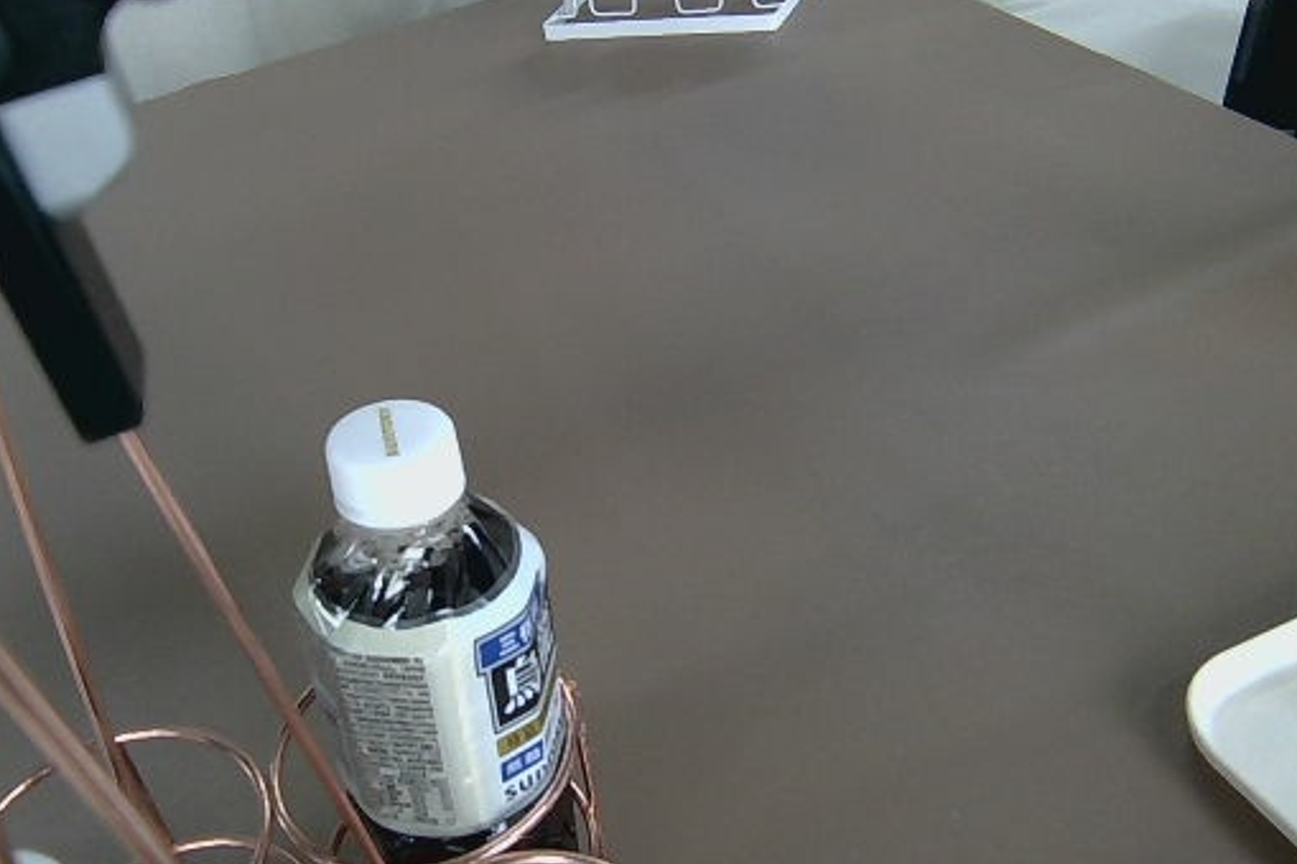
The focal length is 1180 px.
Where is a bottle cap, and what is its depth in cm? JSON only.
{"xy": [396, 472], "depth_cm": 25.8}
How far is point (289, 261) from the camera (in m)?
0.85
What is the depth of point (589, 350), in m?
0.69
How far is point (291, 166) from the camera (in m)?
0.99
